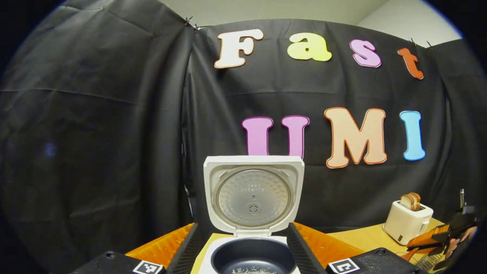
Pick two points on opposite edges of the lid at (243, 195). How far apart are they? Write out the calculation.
Physical size ≈ 22.5 cm
Edges: (205, 195), (300, 195)
Apparent size = 300 - 205 = 95 px
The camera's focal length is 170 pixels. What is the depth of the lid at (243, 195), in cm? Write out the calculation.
Depth = focal length · physical size / apparent size = 170 · 22.5 / 95 = 40.3 cm
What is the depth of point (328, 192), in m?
0.692
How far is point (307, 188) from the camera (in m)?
0.718
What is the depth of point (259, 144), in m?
0.776
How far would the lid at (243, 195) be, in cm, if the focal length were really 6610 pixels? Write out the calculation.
Depth = focal length · physical size / apparent size = 6610 · 22.5 / 95 = 1565.5 cm
